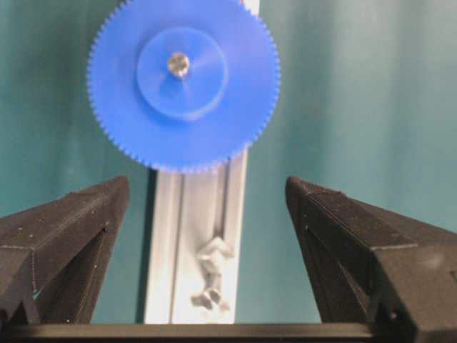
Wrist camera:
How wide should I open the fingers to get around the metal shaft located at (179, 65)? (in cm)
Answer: 1.4 cm
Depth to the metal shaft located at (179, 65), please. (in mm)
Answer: 270 mm
